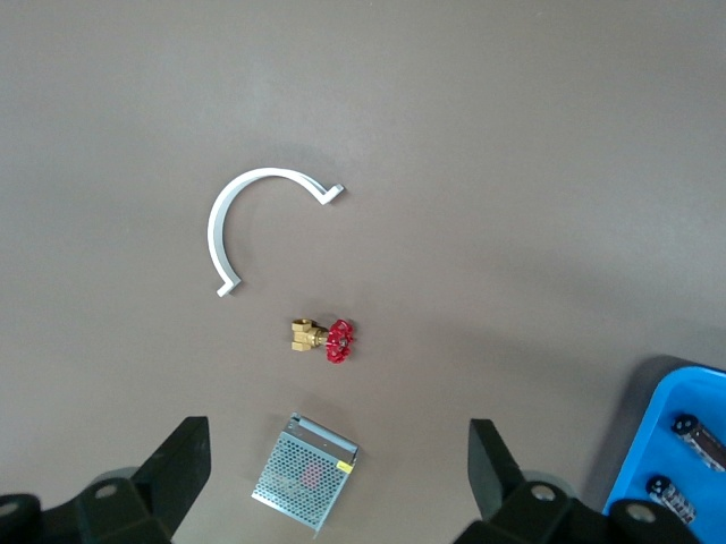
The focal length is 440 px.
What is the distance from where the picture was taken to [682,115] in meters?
0.448

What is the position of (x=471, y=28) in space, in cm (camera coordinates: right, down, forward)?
(11.1, -26.3, 46.2)

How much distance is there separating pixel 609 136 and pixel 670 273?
165mm

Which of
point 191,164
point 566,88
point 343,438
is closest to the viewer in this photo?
point 566,88

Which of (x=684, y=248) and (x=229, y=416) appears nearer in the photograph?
(x=684, y=248)

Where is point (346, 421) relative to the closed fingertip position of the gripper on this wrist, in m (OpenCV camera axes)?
(-0.016, 0.125, 0.405)

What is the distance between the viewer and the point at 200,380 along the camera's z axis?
1.934ft

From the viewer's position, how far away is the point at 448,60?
471 mm

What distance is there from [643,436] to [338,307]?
37.2 cm

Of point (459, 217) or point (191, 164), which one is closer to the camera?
point (459, 217)

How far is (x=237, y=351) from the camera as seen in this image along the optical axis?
0.574 meters

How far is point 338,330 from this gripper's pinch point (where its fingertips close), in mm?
343

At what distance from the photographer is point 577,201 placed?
1.568 ft

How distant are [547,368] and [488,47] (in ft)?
1.204

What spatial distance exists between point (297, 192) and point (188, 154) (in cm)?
14.3

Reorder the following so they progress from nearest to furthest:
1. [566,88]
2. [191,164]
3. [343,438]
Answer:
[566,88] < [191,164] < [343,438]

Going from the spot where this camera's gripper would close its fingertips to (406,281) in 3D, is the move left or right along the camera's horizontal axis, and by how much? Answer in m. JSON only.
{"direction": "right", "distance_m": 0.058}

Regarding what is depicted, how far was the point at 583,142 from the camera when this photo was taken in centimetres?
46.6

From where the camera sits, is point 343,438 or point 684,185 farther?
point 343,438

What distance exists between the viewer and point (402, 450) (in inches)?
22.25

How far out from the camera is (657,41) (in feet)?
1.440

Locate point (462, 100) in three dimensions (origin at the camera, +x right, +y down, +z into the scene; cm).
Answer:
(10.4, -19.2, 47.6)

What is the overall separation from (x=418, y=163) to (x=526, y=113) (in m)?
0.126

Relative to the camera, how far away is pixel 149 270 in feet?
1.869

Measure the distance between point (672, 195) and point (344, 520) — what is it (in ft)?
1.859

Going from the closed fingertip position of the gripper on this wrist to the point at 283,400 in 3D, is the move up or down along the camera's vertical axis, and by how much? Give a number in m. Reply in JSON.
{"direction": "down", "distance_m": 0.101}

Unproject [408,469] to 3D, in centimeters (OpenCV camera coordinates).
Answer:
(5.5, 25.1, 56.9)
